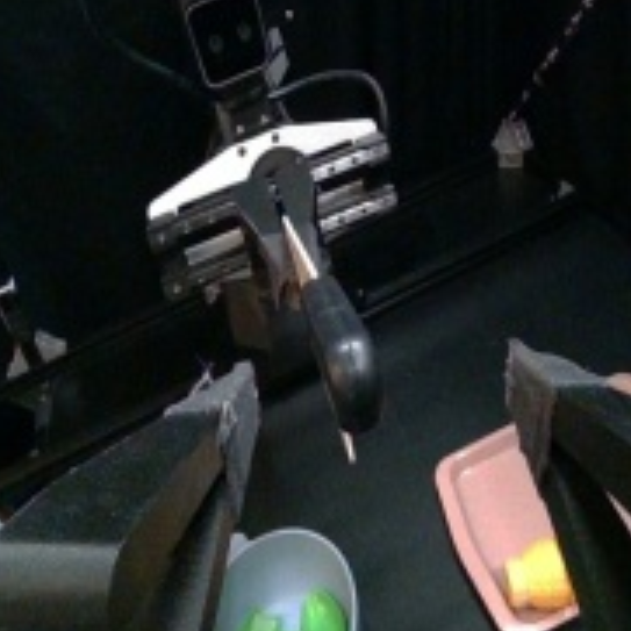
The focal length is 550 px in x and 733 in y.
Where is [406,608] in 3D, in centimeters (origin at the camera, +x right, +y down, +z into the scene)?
(7.4, 17.9, 44.1)

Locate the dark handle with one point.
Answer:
[336, 360]

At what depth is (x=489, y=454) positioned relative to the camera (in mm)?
513

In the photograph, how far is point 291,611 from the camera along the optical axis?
444mm

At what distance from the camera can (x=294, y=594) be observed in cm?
44.9

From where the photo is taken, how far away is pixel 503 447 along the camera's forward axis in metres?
0.513

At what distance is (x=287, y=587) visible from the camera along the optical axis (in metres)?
0.451

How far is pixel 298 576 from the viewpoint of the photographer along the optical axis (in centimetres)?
45.0

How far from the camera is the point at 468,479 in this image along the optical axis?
504 millimetres

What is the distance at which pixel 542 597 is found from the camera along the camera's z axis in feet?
1.298
